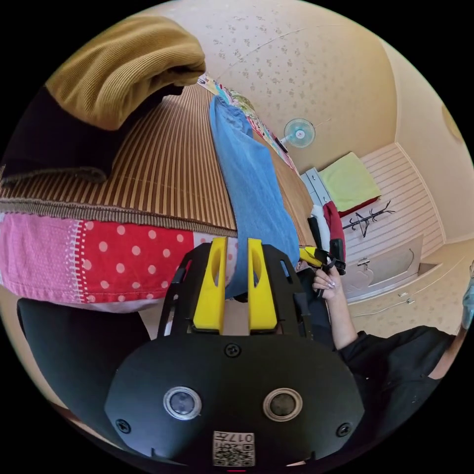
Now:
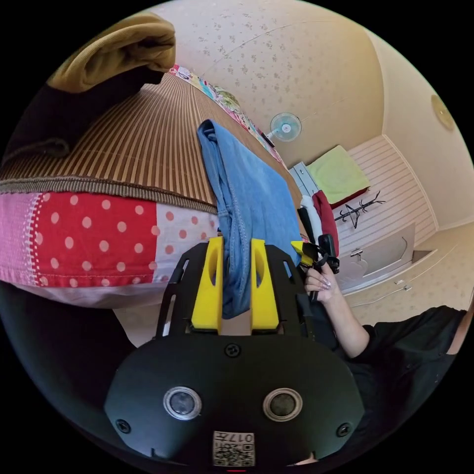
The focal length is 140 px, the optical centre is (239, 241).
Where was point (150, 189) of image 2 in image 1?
[187, 221]
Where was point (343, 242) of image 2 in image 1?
[351, 250]
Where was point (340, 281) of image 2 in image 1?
[345, 289]
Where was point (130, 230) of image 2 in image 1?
[173, 255]
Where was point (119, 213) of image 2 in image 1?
[164, 242]
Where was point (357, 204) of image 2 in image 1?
[367, 213]
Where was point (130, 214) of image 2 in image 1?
[173, 242]
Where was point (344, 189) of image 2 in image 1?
[355, 197]
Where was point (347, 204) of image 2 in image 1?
[357, 212]
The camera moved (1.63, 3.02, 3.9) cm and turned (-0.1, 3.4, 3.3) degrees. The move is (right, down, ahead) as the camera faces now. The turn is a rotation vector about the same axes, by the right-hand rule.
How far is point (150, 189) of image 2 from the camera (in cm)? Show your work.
In image 1: (187, 221)
Lens distortion: too large to triangulate
Depth by eye ≈ 11.7 cm
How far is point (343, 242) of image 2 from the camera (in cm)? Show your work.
In image 1: (351, 250)
Lens distortion: too large to triangulate
Depth by eye ≈ 199.3 cm
